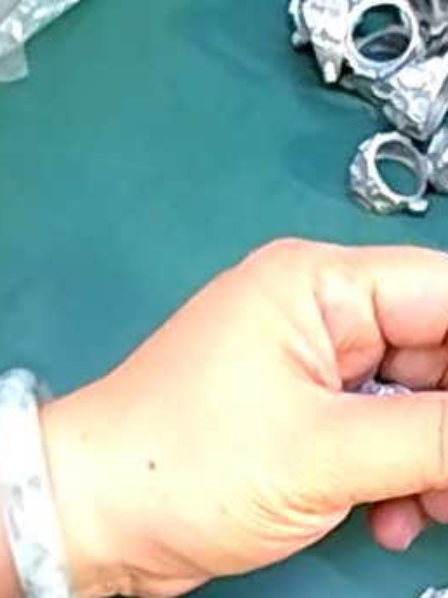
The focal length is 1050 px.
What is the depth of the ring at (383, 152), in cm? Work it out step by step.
Edges: (389, 131), (389, 213)
Real size ≈ 2.5 cm
Size in pixels = 213 − 131 = 82 px
Depth = focal length × real size / size in pixels = 1050 × 2.5 / 82 = 32.0 cm
